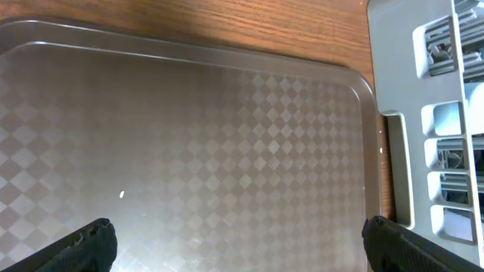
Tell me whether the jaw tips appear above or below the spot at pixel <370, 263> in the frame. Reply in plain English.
In the frame, the jaw tips are above the spot at pixel <370, 263>.
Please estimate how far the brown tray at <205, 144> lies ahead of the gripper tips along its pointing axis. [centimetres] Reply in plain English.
The axial distance from the jaws to the brown tray at <205, 144> is 16.4cm.
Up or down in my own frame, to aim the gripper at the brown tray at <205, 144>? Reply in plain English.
To aim directly at the brown tray at <205, 144>, the end effector must shift, in its own frame, down.
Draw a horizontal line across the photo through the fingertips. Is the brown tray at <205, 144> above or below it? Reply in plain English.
In the photo, the brown tray at <205, 144> is above the fingertips.
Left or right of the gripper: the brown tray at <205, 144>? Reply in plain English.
For alignment with the brown tray at <205, 144>, the direction of travel is left.
